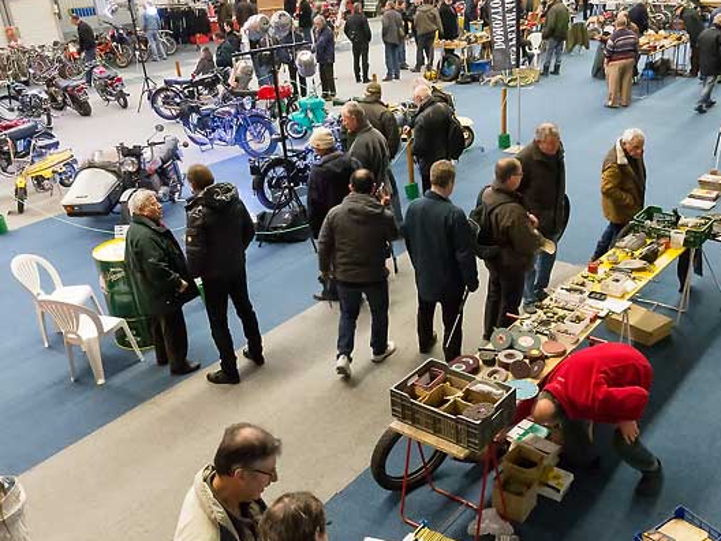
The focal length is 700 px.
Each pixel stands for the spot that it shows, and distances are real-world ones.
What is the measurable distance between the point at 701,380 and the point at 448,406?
89.7 inches

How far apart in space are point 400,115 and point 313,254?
2.63 meters

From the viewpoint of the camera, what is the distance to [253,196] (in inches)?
348

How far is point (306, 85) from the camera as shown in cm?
1366

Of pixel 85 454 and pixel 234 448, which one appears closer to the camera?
pixel 234 448

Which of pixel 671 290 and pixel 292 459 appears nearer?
pixel 292 459

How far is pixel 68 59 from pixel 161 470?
1272 centimetres

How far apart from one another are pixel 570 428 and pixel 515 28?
18.9 feet

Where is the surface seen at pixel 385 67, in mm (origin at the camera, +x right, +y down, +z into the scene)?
(595, -4612, 16061)

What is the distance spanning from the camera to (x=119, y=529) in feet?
12.9

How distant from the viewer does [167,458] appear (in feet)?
14.7

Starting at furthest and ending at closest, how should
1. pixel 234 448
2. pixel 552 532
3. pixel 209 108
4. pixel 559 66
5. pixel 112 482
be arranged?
pixel 559 66
pixel 209 108
pixel 112 482
pixel 552 532
pixel 234 448

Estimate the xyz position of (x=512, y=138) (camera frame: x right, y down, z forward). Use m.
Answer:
(2.25, -1.94, 10.24)

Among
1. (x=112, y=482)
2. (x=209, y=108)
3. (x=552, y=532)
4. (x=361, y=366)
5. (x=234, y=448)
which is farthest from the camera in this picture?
(x=209, y=108)

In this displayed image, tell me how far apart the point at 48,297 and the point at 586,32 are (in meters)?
15.1

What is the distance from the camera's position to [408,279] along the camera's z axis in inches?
256

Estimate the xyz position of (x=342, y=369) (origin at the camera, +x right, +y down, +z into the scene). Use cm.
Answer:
(-13, 72, 507)

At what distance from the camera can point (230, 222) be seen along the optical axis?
15.8ft

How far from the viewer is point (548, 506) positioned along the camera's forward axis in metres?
3.80

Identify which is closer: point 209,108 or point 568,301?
point 568,301

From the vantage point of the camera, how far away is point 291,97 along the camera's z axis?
11.5 m

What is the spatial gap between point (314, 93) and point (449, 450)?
35.8 feet

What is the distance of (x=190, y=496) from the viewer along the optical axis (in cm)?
228
